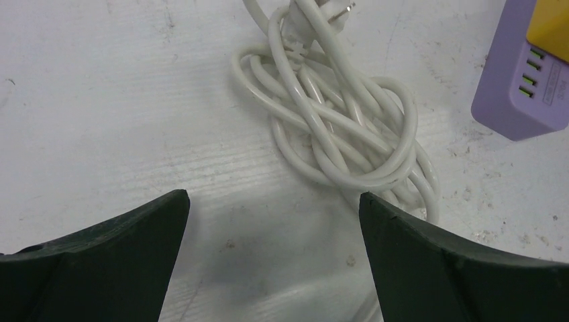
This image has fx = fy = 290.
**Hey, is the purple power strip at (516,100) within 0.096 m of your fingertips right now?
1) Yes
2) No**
2

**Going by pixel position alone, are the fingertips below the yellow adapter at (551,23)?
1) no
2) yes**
2

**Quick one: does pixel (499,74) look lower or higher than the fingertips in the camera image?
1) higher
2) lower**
1

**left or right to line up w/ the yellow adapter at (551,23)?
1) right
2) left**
1

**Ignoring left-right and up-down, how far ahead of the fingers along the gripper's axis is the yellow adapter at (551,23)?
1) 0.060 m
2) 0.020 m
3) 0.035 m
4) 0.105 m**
4

